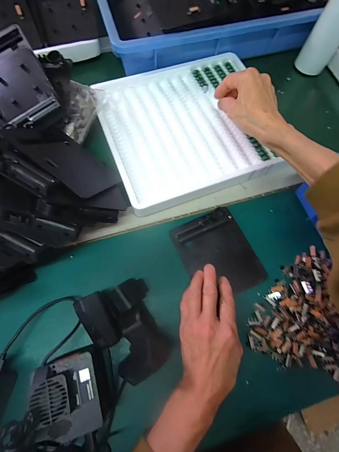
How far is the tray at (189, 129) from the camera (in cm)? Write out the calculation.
Opposite edges: (98, 119), (245, 66)
Actual size ≈ 29.2 cm
Size in pixels = √((245 - 98)² + (119 - 66)²) = 156 px
Focal length ≈ 210 px
Distance from the camera = focal length · actual size / size in pixels = 210 · 29.2 / 156 = 39.3 cm
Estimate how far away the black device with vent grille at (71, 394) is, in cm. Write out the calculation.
Opposite edges: (70, 351), (70, 441)
Actual size ≈ 10.5 cm
Size in pixels = 441 - 351 = 90 px
Distance from the camera = focal length · actual size / size in pixels = 210 · 10.5 / 90 = 24.5 cm
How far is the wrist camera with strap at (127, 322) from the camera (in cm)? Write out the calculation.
Opposite edges: (104, 289), (142, 381)
Actual size ≈ 12.9 cm
Size in pixels = √((142 - 104)² + (381 - 289)²) = 100 px
Distance from the camera = focal length · actual size / size in pixels = 210 · 12.9 / 100 = 27.1 cm
